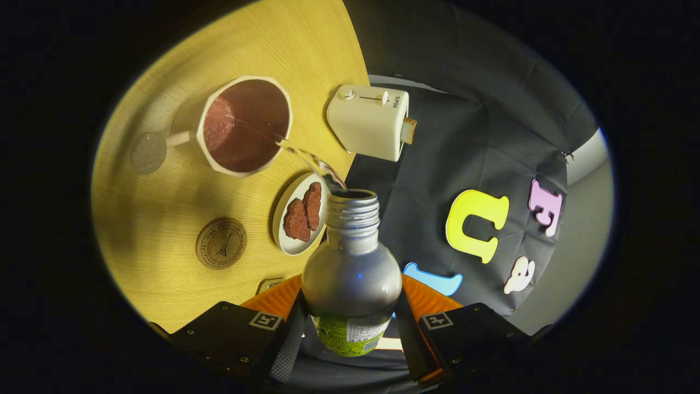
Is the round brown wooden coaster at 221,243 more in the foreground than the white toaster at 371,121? Yes
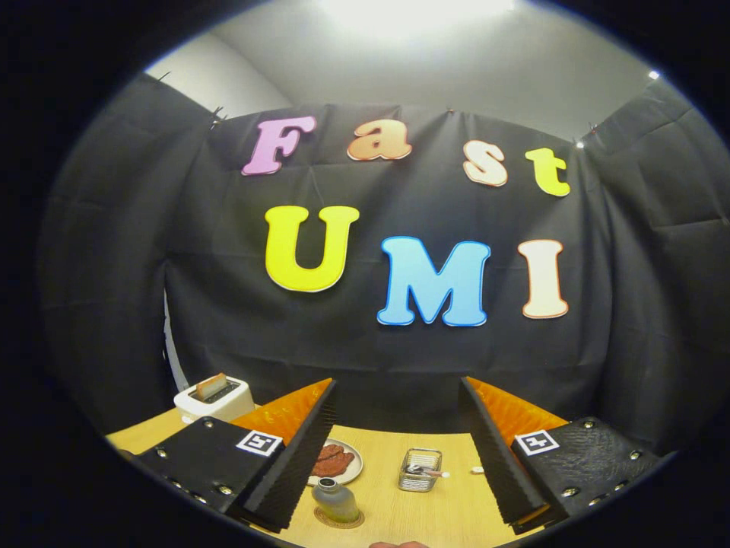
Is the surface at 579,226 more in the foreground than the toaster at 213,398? No
